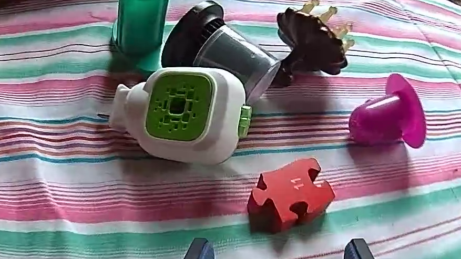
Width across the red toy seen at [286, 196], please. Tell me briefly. Width-wise, the red toy seen at [286, 196] comes in at 3.3 cm.
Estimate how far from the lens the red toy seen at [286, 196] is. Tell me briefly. The red toy seen at [286, 196] has a depth from the camera of 17.3 cm.
